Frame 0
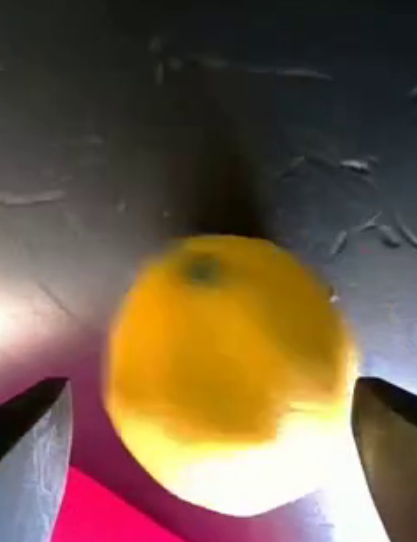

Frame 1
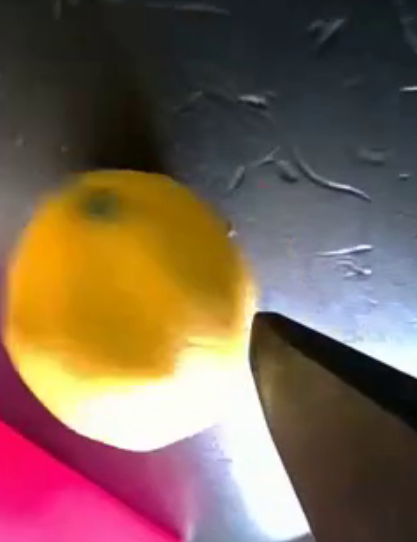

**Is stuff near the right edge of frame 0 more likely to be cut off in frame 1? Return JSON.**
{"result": "no"}

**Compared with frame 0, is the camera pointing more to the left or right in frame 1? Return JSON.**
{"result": "right"}

